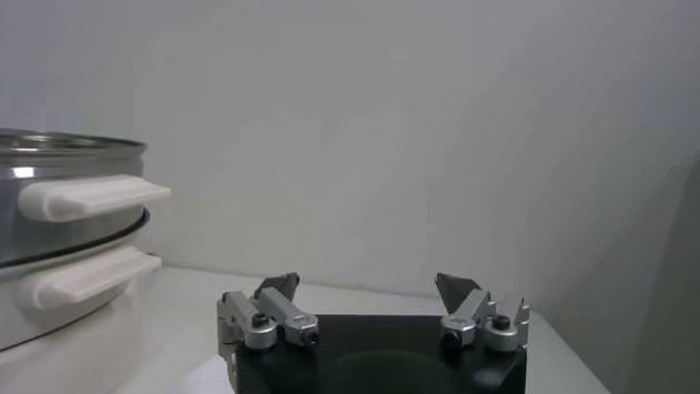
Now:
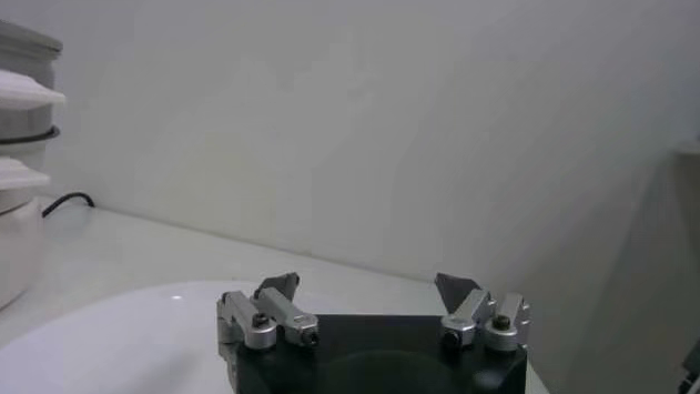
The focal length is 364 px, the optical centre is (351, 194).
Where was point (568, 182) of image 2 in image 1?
[604, 193]
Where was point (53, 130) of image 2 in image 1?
[145, 212]
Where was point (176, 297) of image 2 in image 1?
hidden
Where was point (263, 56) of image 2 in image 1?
[302, 110]
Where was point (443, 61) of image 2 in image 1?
[470, 95]
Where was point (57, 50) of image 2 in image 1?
[142, 144]
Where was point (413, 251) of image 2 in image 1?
[461, 274]
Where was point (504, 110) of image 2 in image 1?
[533, 133]
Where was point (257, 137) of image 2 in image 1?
[304, 184]
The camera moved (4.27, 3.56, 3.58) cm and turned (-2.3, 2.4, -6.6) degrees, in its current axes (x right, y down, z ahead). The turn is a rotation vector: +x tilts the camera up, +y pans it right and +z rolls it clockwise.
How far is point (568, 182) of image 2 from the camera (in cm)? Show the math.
Same point in image 1: (604, 193)
Lens distortion: small
Without the rotation = (604, 193) rotated by (2.3, -2.4, 6.6) degrees = (581, 206)
Shift in y = 206 - 182 = 24 px
Pixels from centre = 206 - 194 = 12 px
Depth = (focal length × move down - pixels from centre × move ahead) / shift = (364 × 3.56 - 12 × 3.58) / 24 = (1295.84 - 42.96) / 24 = 1252.88 / 24 = 52.2 cm
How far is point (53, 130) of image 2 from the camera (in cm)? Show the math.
Same point in image 1: (145, 212)
Lens distortion: small
Without the rotation = (145, 212) rotated by (2.3, -2.4, 6.6) degrees = (124, 172)
Shift in x = 124 - 53 = 71 px
Pixels from centre = 124 - 351 = -227 px
Depth = (focal length × move right - pixels from centre × move ahead) / shift = (364 × 4.27 - (-227) × 3.58) / 71 = (1554.28 - (-812.66)) / 71 = 2366.94 / 71 = 33.3 cm
